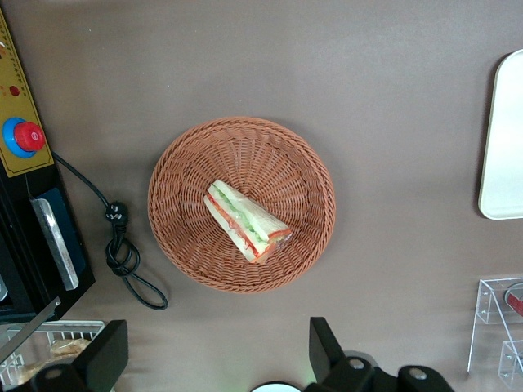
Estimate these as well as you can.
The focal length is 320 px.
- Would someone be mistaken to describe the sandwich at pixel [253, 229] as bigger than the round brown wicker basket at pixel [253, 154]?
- Yes.
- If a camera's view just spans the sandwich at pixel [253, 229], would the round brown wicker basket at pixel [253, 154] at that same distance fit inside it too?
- No.
